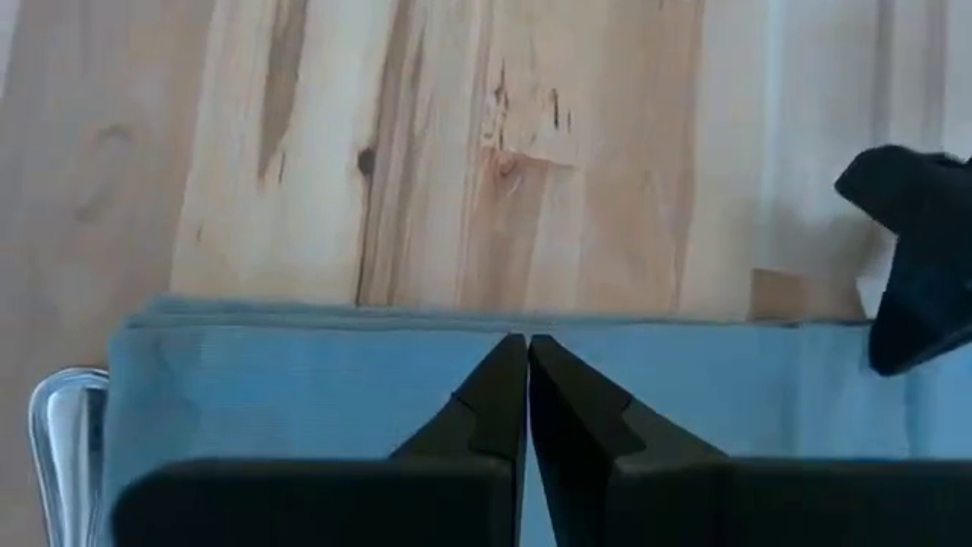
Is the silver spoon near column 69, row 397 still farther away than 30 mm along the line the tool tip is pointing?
Nope
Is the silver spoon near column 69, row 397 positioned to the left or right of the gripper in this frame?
left
